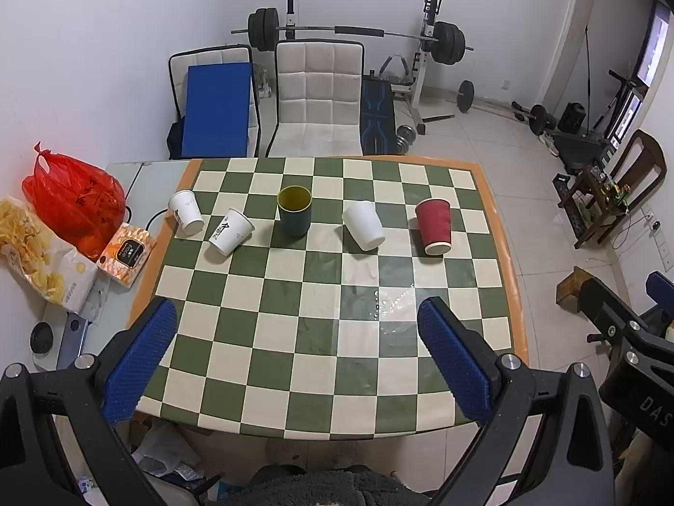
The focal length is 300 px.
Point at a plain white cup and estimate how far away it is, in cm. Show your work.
Position in the image: (361, 218)
Opposite edges: (355, 203), (372, 249)
Apparent span = sqrt((372 - 355)**2 + (249 - 203)**2) = 49 px
True span ~ 10.2 cm
Distance from the camera = focal length * true span / apparent span = 300 * 10.2 / 49 = 62.4 cm
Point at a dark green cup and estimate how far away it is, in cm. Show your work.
Position in the image: (294, 199)
Opposite edges: (294, 186), (294, 238)
Apparent span = 238 - 186 = 52 px
True span ~ 11.4 cm
Distance from the camera = focal length * true span / apparent span = 300 * 11.4 / 52 = 65.8 cm
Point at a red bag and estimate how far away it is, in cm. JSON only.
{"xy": [81, 201], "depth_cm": 55.7}
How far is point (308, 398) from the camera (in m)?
0.44
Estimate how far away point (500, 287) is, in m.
0.54
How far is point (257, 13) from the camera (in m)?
1.60
